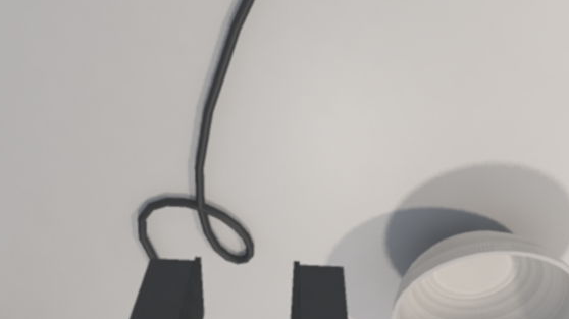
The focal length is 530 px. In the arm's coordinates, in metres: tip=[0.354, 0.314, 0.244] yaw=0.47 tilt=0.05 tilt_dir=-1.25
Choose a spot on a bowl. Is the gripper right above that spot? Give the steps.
Bowl: at (487, 304)
Spot straight below the gripper: (277, 46)
Error right in the picture ≈ 0.155 m
Error up in the picture ≈ -0.191 m
Picture right, in the arm's axes = (cos(yaw), sin(yaw)) = (cos(0.47), sin(0.47)) = (0.892, 0.453)
Picture up, in the arm's axes = (-sin(yaw), cos(yaw)) = (-0.453, 0.892)
Move = error right × picture right + error up × picture up = 0.155 × (0.892, 0.453) + (-0.191) × (-0.453, 0.892) = (0.225, -0.100) m
New position = tip + move = (0.354, 0.314) + (0.225, -0.100) = (0.579, 0.214) m
Distance to move = √(0.225² + (-0.100)²) = 0.246 m
Lined up (within 0.02 m)? 0.246 ≥ 0.02, so no
